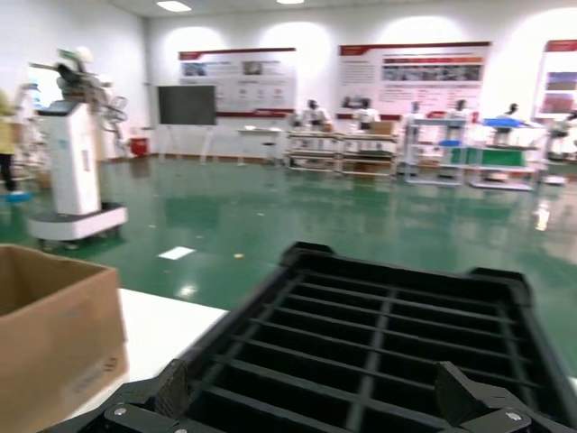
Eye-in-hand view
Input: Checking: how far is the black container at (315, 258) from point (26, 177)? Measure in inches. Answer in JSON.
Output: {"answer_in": 246.6}
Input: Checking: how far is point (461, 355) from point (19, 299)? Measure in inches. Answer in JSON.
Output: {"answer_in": 26.2}
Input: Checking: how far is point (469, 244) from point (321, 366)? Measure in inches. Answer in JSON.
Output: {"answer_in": 128.1}
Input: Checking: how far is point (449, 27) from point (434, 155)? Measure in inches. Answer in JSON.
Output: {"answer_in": 85.3}
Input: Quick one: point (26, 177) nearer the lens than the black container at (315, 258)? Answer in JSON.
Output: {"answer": false}
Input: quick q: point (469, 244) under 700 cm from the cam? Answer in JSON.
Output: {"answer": true}
